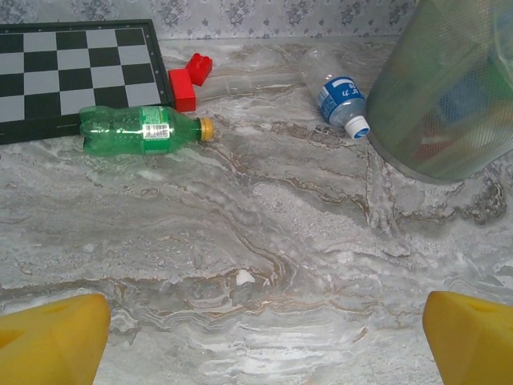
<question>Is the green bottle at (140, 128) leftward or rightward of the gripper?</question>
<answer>left</answer>
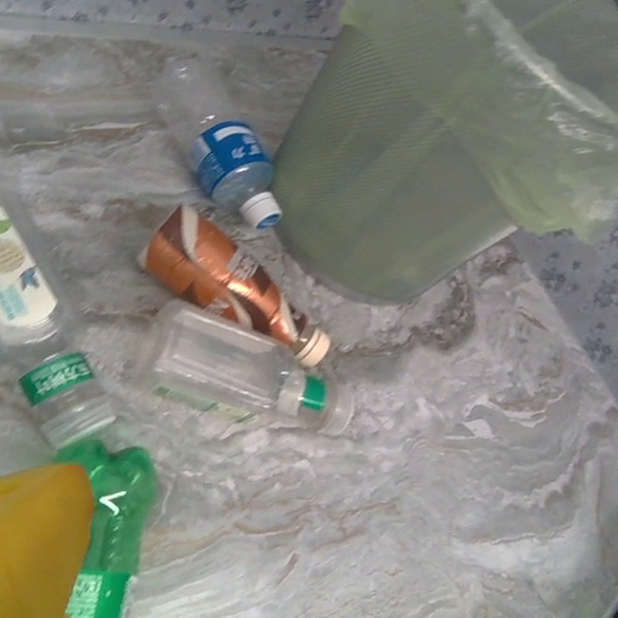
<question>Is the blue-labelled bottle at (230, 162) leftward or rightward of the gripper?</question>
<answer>left</answer>
